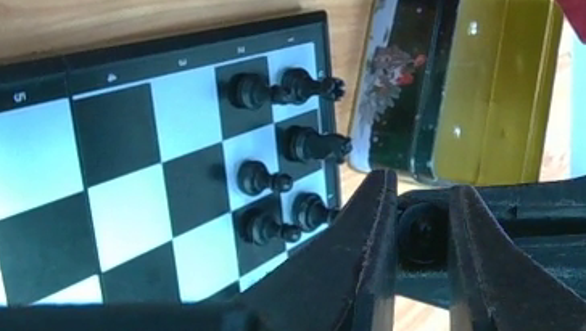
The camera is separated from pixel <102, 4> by 26.9 centimeters.
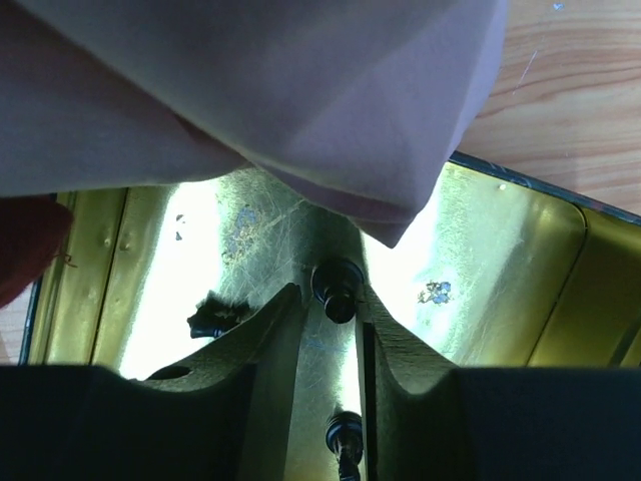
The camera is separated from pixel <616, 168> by 15.9 centimeters.
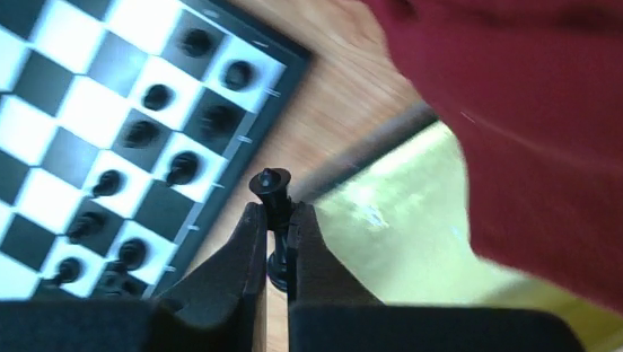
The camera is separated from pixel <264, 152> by 30.0 centimeters.
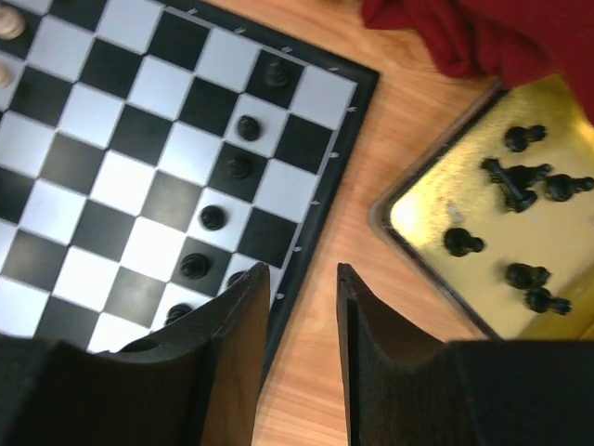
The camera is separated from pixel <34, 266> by 25.1 centimeters.
